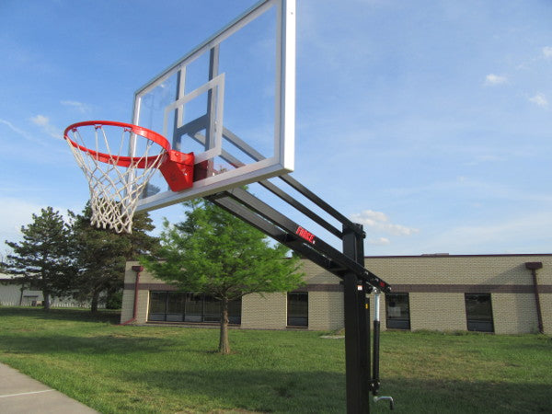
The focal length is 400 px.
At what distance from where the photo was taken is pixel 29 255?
39.4 meters

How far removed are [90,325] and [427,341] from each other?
1964 centimetres

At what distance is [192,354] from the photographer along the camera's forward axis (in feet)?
42.9

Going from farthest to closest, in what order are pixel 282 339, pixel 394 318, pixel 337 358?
pixel 394 318 → pixel 282 339 → pixel 337 358

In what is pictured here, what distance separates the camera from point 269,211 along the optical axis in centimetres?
455

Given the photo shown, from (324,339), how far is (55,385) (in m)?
11.9

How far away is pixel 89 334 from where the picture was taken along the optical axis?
64.0 ft

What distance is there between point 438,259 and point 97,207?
20.3 metres

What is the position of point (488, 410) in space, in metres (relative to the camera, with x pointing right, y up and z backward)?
(3.63, -3.49, -6.93)

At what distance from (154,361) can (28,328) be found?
13910 mm

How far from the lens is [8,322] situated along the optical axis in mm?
25250

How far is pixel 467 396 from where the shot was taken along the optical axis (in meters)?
7.96

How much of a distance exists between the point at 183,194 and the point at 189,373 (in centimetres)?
687

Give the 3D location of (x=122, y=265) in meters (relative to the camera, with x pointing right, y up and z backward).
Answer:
(-13.65, -5.21, -36.06)

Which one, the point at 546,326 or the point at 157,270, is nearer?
the point at 157,270

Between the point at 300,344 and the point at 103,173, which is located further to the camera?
the point at 300,344

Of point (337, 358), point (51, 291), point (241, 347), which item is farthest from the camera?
point (51, 291)

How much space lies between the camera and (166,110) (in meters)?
5.61

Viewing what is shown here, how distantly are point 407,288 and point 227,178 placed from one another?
1991 centimetres

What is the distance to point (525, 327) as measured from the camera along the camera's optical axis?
66.2 ft

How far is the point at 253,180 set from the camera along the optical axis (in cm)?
390

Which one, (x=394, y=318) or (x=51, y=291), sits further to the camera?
(x=51, y=291)

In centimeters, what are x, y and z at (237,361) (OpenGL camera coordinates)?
(-112, -453, -1190)
